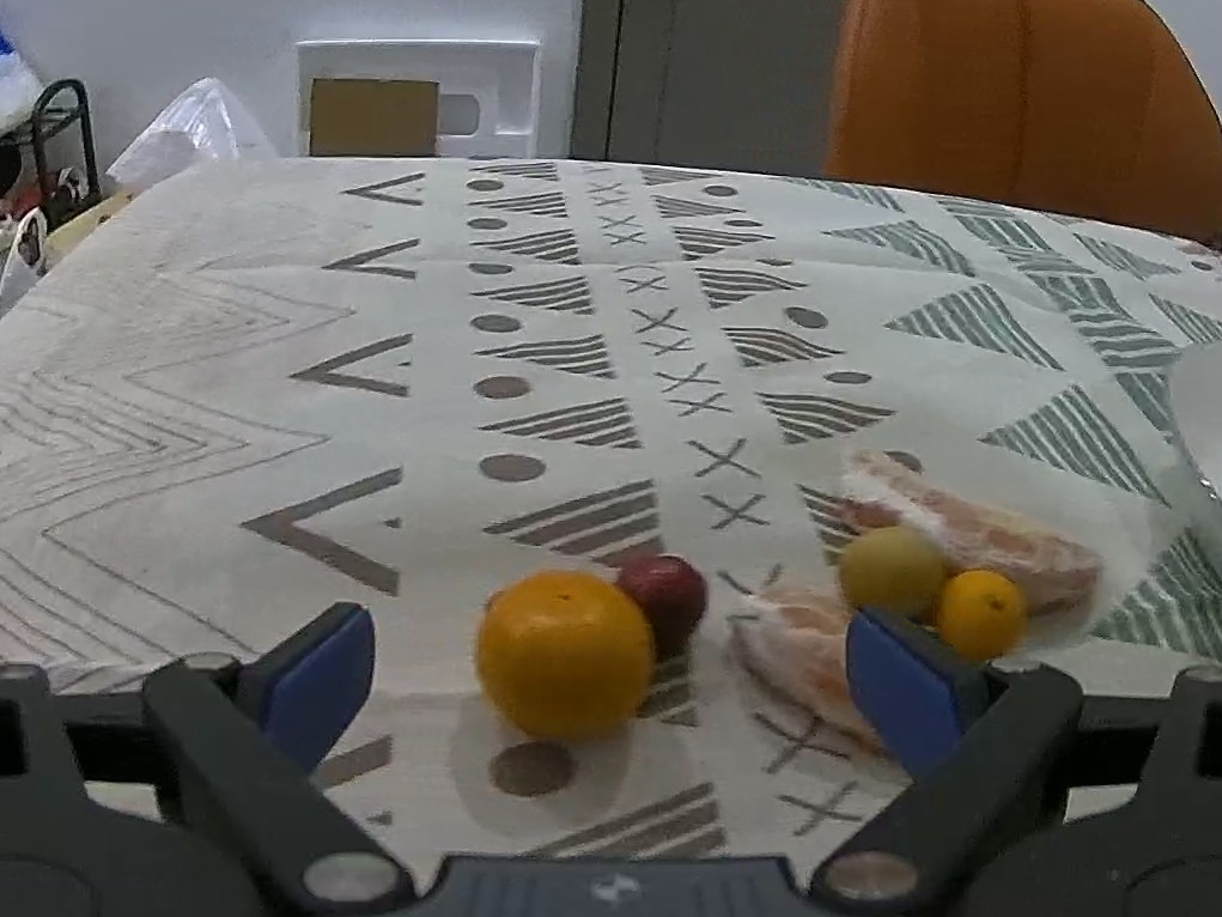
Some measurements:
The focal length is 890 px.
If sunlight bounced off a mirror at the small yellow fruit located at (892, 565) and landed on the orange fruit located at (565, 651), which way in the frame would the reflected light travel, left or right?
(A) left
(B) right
(A) left
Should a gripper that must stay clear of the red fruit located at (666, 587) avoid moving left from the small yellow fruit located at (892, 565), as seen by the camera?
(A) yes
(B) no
(A) yes
